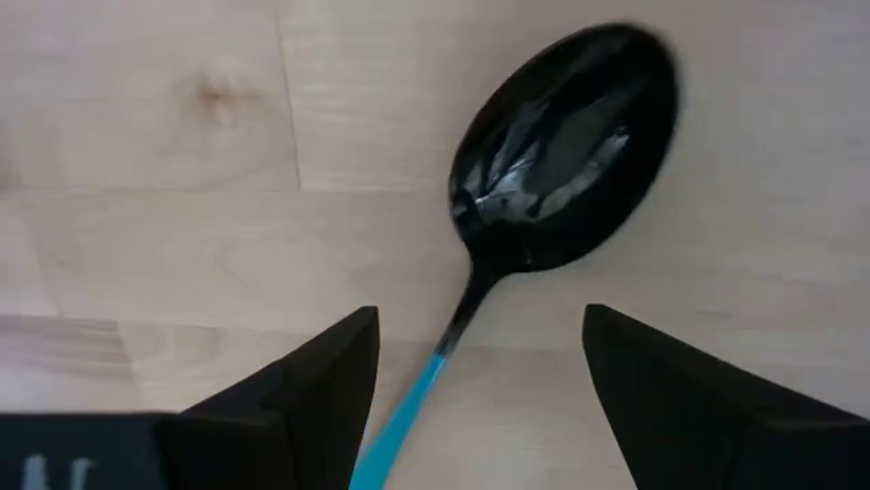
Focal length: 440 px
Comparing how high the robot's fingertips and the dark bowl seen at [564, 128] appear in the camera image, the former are lower.
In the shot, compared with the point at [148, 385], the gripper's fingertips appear higher.
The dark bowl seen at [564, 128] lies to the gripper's right.
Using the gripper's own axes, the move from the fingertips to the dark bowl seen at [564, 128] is 18 mm to the right, 46 mm up and 6 mm forward.
